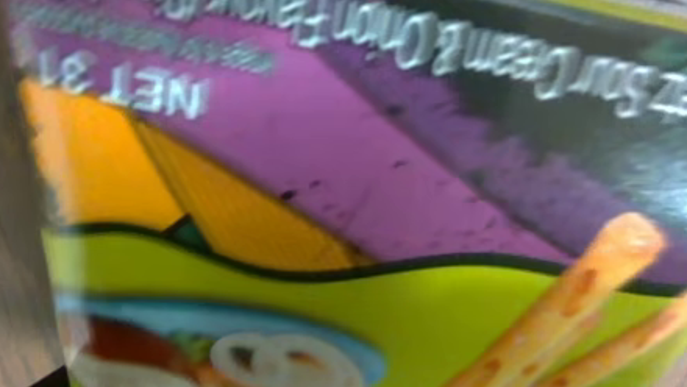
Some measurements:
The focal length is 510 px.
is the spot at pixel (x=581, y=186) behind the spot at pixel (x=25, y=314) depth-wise No
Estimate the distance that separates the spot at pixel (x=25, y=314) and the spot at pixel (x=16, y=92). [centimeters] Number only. 5.1
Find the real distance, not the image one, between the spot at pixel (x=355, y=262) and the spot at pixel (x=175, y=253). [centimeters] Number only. 1.9
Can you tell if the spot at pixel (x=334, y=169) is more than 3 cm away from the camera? Yes
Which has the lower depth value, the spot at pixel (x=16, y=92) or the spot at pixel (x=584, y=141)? spot at pixel (x=584, y=141)
